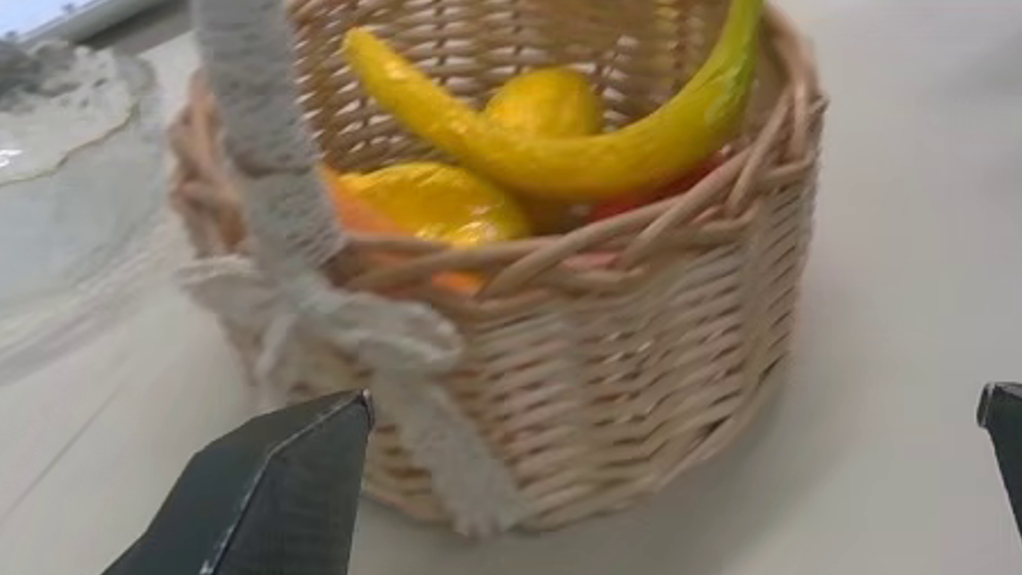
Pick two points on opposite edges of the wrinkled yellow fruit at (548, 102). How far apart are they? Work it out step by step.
Real span ~ 4.2 cm
Opposite edges: (491, 102), (600, 102)
Apparent span = 600 - 491 = 109 px
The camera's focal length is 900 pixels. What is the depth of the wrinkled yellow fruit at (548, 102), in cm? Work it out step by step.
Distance from the camera = focal length * real span / apparent span = 900 * 4.2 / 109 = 34.7 cm
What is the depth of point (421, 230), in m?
0.291
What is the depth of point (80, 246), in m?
0.382
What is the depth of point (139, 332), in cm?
36.8
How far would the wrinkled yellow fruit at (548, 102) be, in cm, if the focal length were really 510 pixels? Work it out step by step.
Distance from the camera = focal length * real span / apparent span = 510 * 4.2 / 109 = 19.7 cm
